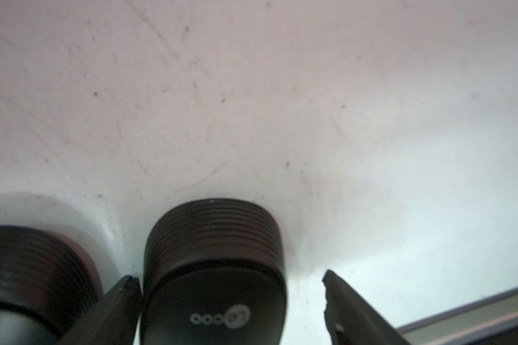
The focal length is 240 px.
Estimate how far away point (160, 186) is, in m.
0.103
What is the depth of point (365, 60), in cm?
10.4
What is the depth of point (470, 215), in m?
0.130
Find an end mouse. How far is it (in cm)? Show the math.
Location: (214, 285)
Opposite edges: (142, 284), (286, 284)
Apparent span = 286 - 142 = 144 px
Physical span ≈ 5.5 cm
Distance from the camera = focal length · physical span / apparent span = 240 · 5.5 / 144 = 9.2 cm
